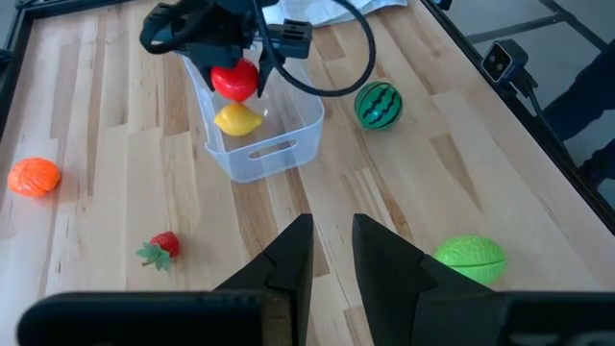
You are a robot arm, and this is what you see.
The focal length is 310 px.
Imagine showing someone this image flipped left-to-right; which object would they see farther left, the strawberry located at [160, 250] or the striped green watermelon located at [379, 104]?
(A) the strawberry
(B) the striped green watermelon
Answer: (B)
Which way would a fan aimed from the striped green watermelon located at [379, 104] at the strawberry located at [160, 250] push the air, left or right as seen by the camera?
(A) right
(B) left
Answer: (B)
